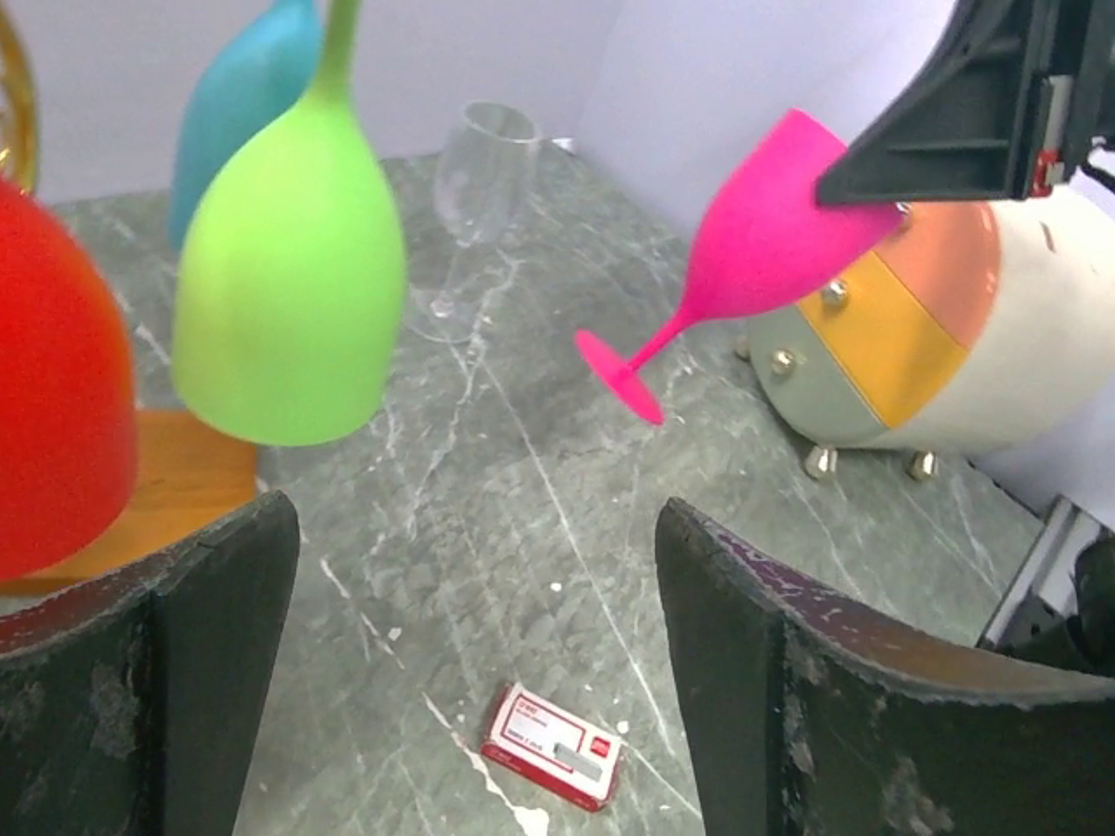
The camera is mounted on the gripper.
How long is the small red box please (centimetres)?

Approx. 7.3 centimetres.

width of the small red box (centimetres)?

Approx. 4.0 centimetres.

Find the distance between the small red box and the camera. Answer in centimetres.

Approx. 39.6 centimetres.

